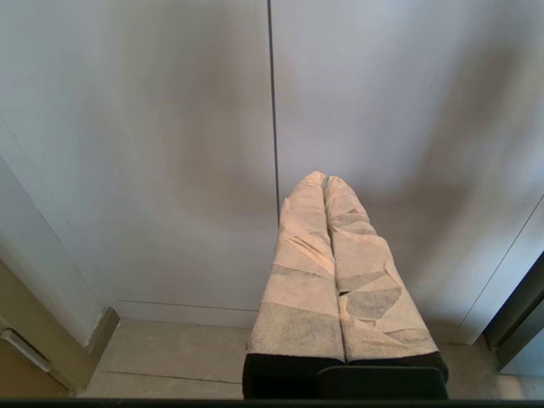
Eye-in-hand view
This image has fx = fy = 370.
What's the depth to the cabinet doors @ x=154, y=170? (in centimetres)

around 67.2 cm

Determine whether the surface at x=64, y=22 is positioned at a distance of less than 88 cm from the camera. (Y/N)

Y

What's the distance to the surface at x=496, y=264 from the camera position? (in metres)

around 0.761 m

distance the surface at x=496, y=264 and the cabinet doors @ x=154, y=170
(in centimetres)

around 71.3 cm

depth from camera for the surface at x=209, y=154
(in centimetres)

around 63.5 cm

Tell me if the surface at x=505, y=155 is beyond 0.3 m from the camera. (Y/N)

Y

